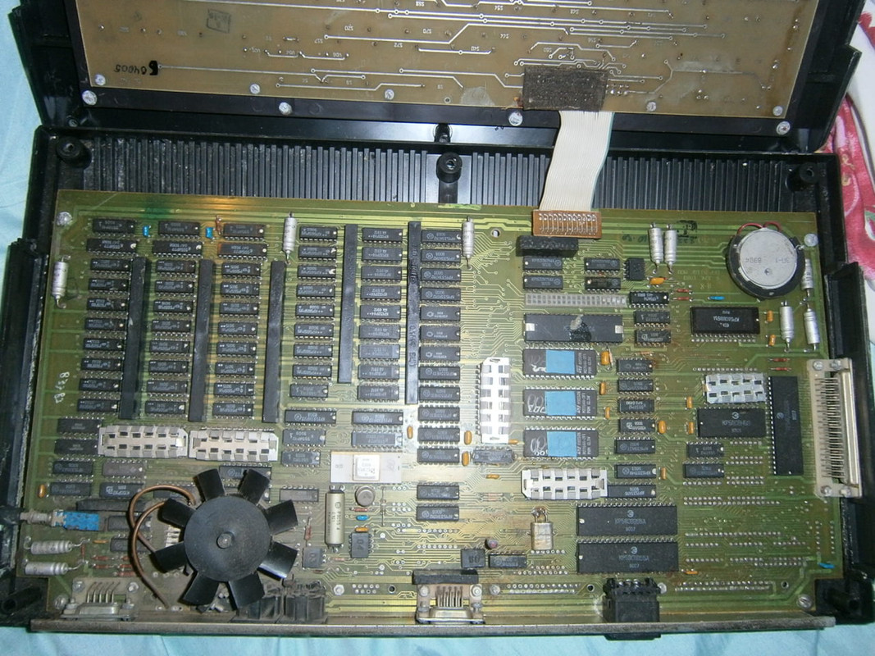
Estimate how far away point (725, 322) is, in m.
0.34
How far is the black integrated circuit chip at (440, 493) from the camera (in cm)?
31.7
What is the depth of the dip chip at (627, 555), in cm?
32.3
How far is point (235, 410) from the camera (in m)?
0.32
